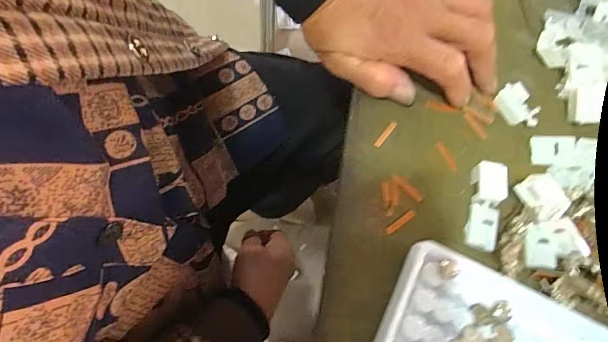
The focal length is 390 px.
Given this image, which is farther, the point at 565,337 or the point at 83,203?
the point at 565,337

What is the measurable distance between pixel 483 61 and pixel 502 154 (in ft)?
0.209

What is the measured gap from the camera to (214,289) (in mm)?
368

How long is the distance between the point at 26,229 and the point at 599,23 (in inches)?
14.70

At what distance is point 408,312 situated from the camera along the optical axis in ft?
0.720

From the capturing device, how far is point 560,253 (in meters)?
0.251

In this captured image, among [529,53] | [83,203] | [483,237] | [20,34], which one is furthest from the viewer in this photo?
[529,53]

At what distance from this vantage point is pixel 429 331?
21.6cm

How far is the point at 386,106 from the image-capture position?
277 mm

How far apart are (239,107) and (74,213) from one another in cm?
25.0

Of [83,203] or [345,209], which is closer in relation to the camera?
[83,203]

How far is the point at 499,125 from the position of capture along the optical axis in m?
0.277

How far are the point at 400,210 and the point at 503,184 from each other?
0.221 feet

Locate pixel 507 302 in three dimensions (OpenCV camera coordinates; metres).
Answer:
(0.114, 0.074, 0.220)

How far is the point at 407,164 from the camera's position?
0.859 feet

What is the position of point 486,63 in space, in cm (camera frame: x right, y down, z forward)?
(12.2, -7.2, 26.1)

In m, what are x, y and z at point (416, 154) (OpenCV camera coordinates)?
(0.076, -0.011, 0.264)

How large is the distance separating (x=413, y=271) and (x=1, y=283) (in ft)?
0.641

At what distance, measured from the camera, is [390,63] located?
263 mm

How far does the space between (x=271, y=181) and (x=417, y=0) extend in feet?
0.946

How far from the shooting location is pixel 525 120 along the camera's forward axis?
0.277 metres

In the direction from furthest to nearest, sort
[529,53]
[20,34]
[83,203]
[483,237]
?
1. [529,53]
2. [483,237]
3. [83,203]
4. [20,34]

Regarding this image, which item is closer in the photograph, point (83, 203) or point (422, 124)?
point (83, 203)
